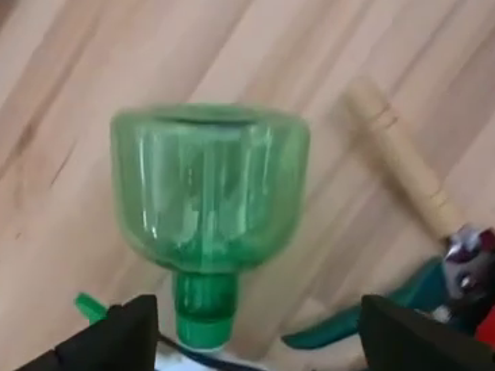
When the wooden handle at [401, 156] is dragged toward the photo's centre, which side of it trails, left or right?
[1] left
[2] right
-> [2]
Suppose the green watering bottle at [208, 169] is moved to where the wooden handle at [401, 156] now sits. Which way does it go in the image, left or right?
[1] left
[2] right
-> [2]
